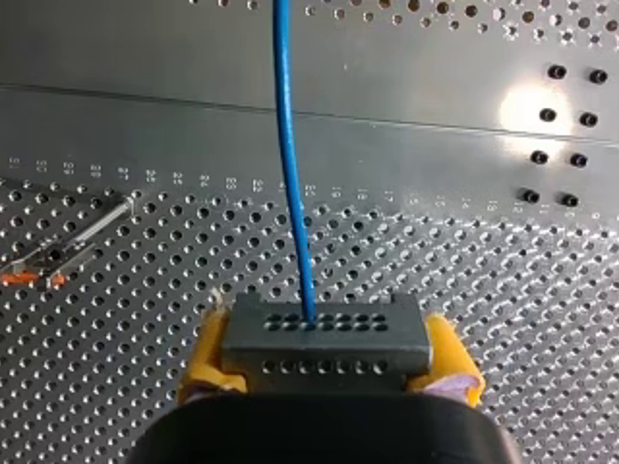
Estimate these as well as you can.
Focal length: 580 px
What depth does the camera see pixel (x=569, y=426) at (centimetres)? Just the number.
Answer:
49.9
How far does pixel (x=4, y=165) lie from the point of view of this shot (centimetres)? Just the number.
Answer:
43.7
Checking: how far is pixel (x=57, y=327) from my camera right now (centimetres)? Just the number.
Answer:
47.2
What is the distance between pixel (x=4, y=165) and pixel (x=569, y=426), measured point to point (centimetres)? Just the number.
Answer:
50.4
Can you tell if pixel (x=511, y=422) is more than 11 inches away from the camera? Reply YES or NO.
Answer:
YES
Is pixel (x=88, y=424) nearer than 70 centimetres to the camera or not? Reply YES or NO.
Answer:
YES
